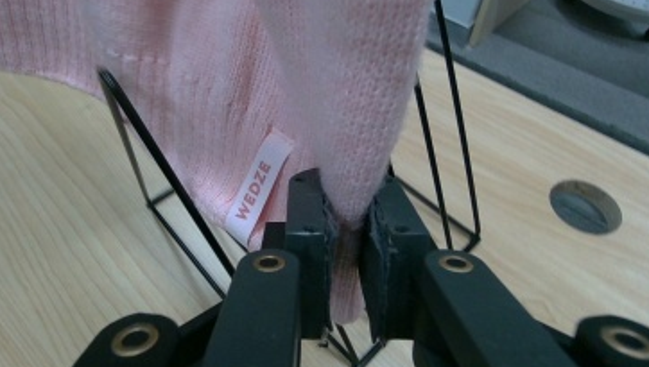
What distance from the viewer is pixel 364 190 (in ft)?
0.291

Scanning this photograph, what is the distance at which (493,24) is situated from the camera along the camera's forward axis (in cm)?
144.3

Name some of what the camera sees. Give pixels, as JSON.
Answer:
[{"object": "smooth woven label", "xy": [259, 185]}]

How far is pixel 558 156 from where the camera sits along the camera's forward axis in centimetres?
33.1

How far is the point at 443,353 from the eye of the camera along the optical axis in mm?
67

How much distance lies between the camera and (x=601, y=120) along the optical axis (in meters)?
1.186

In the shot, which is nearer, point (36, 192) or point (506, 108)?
point (36, 192)

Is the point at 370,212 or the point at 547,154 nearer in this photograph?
the point at 370,212

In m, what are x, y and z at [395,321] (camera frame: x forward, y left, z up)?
(0.080, -0.014, -0.028)

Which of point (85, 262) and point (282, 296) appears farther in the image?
point (85, 262)

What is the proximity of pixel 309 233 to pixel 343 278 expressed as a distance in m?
0.026

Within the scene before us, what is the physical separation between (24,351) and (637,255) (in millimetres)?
407

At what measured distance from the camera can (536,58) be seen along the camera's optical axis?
1.368 metres

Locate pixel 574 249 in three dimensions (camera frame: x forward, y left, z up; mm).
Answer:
(281, -175, -47)

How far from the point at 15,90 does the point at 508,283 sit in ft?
1.564

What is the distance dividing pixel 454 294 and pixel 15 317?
29.3 centimetres

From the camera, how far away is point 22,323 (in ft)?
0.791

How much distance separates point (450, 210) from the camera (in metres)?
0.300
